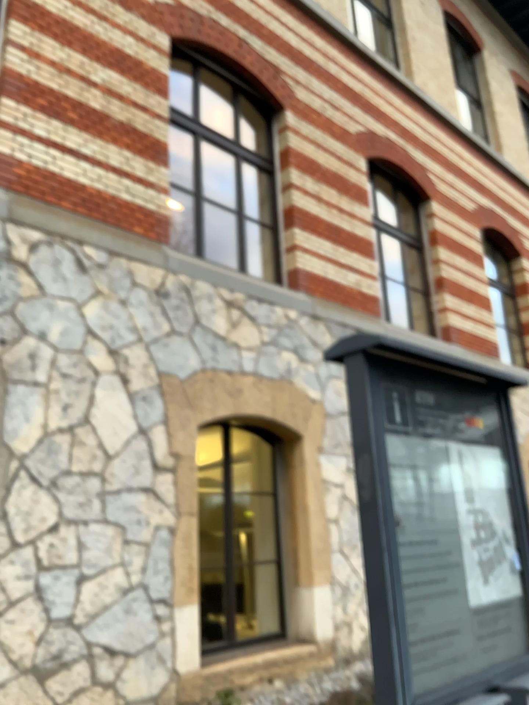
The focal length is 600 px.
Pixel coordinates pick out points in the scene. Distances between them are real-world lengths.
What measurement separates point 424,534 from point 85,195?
393 centimetres

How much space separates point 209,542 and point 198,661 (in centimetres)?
85

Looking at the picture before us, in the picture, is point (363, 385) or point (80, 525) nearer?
point (363, 385)

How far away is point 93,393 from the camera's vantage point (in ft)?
14.3

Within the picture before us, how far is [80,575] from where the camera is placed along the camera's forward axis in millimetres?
3961

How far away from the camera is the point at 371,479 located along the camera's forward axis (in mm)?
1927

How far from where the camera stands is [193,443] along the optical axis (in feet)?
15.9

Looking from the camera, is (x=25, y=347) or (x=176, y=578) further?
(x=176, y=578)

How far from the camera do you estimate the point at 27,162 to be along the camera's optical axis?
4.61m

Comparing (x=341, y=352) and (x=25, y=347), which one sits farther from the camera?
(x=25, y=347)

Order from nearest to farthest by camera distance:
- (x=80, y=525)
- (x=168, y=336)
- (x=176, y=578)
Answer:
(x=80, y=525) → (x=176, y=578) → (x=168, y=336)

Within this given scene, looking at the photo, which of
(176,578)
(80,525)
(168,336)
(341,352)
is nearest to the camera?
(341,352)

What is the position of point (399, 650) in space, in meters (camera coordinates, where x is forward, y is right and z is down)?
(1.78, 0.41, 0.91)

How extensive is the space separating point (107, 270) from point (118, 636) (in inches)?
105

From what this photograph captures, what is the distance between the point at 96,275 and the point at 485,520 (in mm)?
3359

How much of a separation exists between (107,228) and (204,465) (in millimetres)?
2079

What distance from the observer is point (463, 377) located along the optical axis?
245 centimetres

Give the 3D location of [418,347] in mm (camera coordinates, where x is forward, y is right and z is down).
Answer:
(2213, 576, 7)

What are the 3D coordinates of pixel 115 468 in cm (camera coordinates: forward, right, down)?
(434, -107, 89)

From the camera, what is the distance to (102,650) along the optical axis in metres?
3.95

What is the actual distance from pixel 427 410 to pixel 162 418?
9.41 feet

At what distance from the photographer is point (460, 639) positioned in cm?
203

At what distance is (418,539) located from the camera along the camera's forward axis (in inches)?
78.9
